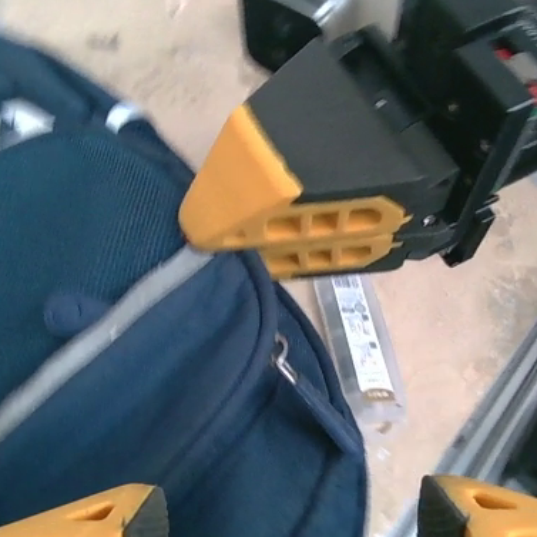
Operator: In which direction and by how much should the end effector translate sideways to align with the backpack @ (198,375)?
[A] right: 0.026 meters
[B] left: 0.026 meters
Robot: B
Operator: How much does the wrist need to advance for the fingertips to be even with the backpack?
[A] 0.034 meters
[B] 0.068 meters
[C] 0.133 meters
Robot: B
